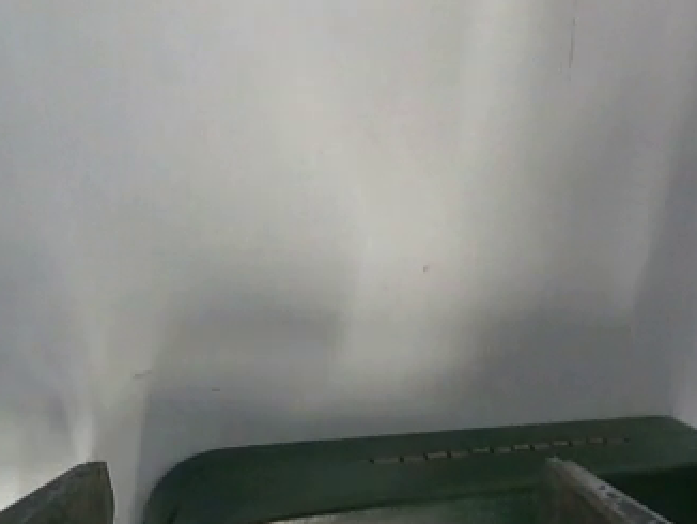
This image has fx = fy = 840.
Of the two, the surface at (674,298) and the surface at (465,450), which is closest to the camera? I'd say the surface at (465,450).
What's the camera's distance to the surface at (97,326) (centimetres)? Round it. Its depth is about 15 centimetres.
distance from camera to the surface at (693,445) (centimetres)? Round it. I'd estimate 22 centimetres.
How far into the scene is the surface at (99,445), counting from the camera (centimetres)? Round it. Around 15 centimetres.
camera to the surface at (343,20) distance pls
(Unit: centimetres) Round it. Somewhere near 16 centimetres.
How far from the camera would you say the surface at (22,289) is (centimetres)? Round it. 14 centimetres.
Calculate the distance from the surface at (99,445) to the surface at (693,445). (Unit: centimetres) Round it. Estimated: 15 centimetres.
